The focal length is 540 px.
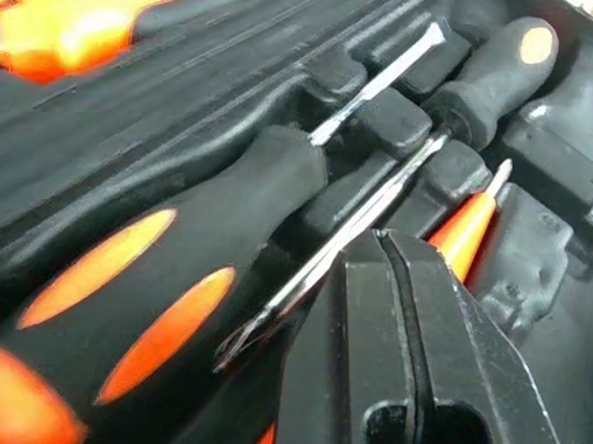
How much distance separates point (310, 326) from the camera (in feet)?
0.243

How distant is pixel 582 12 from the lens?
0.657 ft

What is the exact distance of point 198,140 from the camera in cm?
10.9

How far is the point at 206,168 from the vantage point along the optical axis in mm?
113

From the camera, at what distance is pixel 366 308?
6.9cm

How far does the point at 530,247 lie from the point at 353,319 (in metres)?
0.076

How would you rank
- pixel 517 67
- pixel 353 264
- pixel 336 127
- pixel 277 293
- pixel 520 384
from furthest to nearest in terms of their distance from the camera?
1. pixel 517 67
2. pixel 336 127
3. pixel 277 293
4. pixel 353 264
5. pixel 520 384

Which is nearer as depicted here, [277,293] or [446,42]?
[277,293]

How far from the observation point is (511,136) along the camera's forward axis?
0.508 feet

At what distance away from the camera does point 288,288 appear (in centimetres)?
10.9

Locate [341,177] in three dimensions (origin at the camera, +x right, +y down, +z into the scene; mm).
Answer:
(11, -11, 129)

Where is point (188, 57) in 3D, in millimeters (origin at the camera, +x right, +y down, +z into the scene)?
(-23, -36, 118)

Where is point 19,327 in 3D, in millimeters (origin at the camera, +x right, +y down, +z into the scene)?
(-41, 16, 83)

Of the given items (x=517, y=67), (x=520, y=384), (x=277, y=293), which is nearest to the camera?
(x=520, y=384)

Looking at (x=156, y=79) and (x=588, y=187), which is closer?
(x=156, y=79)

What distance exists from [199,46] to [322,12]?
1.66 inches

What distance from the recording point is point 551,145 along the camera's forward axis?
0.156 meters

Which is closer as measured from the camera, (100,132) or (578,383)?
(100,132)

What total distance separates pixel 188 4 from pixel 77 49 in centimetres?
3.0

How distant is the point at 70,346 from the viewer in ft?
0.270

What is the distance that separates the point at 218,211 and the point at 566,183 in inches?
4.17
